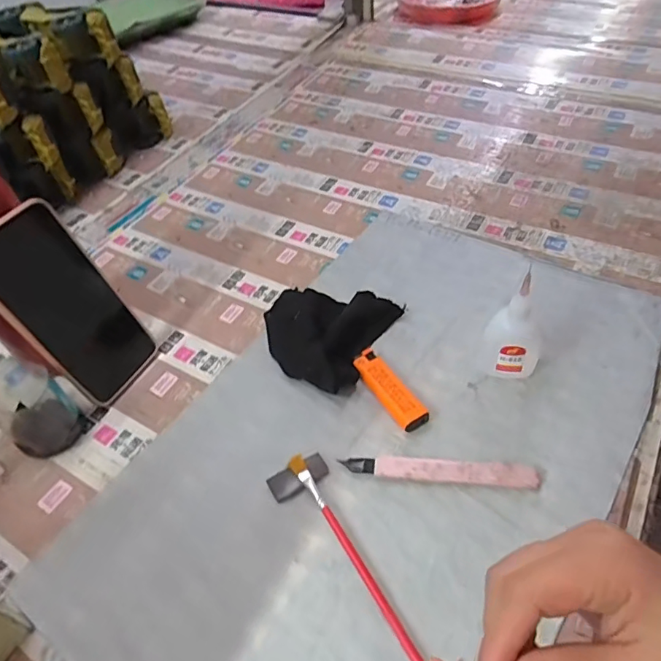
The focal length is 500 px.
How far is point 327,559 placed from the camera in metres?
0.328

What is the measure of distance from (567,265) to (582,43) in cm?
53.6

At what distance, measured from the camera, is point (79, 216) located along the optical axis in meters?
0.628

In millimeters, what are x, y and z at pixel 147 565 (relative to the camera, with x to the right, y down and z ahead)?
(-123, 157, 336)

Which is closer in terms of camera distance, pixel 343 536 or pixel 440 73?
pixel 343 536

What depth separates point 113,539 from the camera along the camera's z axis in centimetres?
34.9

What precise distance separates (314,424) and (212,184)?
387 millimetres

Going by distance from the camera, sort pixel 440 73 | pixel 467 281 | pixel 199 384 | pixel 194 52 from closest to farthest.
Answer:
pixel 199 384 → pixel 467 281 → pixel 440 73 → pixel 194 52

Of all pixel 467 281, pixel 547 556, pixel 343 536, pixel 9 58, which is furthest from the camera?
pixel 9 58

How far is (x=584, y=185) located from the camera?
566 mm

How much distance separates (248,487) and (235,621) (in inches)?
3.38

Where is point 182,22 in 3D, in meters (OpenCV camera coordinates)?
(-0.295, -0.613, 0.996)

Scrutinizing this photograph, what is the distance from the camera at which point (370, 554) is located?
0.327 metres

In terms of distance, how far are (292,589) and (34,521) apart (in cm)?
20.0

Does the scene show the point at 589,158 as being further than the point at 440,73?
No

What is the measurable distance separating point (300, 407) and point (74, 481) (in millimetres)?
183

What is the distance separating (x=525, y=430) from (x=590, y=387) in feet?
0.225

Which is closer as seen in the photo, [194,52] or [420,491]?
[420,491]

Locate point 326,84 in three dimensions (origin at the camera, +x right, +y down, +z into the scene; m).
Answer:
(-0.006, -0.391, 0.795)

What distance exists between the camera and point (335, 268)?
51.8cm

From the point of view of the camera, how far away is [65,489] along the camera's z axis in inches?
15.09

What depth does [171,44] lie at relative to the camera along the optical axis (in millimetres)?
953

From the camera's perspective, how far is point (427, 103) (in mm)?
724
